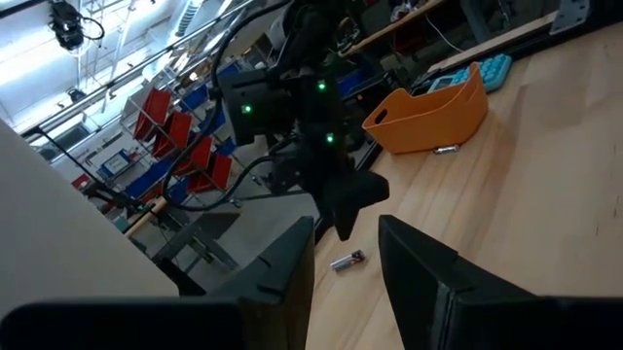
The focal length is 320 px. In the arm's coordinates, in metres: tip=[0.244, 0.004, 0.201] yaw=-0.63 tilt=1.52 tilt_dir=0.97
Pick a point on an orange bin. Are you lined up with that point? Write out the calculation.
Orange bin: at (429, 116)
Going straight down, the gripper lands: below the picture
Error right in the picture ≈ 0.119 m
Error up in the picture ≈ 0.396 m
Picture right, in the arm's axes = (cos(yaw), sin(yaw)) = (cos(-0.63), sin(-0.63)) = (0.808, -0.589)
Picture up, in the arm's axes = (-sin(yaw), cos(yaw)) = (0.589, 0.808)
Move = error right * picture right + error up * picture up = 0.119 * (0.808, -0.589) + 0.396 * (0.589, 0.808) = (0.329, 0.250) m
Goal = tip + move = (0.244, 0.004) + (0.329, 0.250) = (0.573, 0.254) m
Distance to move = sqrt(0.329^2 + 0.250^2) = 0.413 m
Lined up (within 0.02 m)? 0.413 >= 0.02, so no
